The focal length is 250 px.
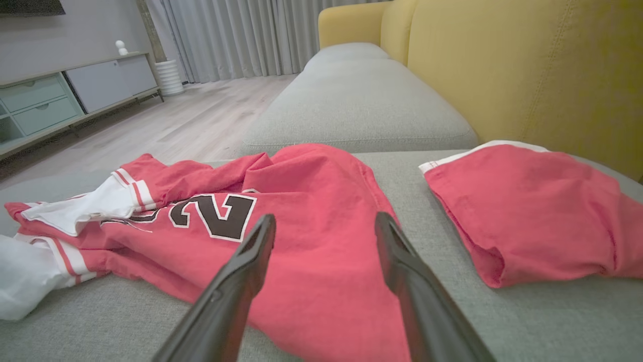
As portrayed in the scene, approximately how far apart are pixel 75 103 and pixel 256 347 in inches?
100.35

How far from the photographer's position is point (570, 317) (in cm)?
15.1

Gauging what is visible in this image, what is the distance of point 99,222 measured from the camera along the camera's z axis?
9.25 inches

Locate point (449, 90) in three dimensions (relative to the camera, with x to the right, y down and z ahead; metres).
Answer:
(0.381, -0.331, 0.733)

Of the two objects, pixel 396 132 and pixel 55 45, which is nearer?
pixel 396 132

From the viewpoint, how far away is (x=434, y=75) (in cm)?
88.2

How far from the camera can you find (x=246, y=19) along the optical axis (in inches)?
120.64

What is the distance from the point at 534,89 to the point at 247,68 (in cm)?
366.4

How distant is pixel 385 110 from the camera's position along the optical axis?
1.925 ft

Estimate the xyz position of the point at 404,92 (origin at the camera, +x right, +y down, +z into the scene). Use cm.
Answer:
(23.7, -31.3, 70.8)

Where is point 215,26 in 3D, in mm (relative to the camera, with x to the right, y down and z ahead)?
(-1378, -2258, 3130)

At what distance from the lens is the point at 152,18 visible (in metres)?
2.838

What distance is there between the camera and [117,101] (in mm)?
2098

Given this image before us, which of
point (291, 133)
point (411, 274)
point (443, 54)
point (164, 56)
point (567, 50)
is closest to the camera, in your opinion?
point (411, 274)

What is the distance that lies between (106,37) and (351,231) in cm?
337.5

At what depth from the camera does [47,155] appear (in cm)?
164.6

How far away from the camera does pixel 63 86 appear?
167.8 cm

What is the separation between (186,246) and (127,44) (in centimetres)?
347.3

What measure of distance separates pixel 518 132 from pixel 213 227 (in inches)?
22.00

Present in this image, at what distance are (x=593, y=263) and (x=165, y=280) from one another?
0.302 meters

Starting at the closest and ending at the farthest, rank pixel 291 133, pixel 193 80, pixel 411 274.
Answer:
pixel 411 274 → pixel 291 133 → pixel 193 80

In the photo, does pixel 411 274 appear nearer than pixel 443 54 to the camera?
Yes

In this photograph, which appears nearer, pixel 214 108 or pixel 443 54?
pixel 443 54
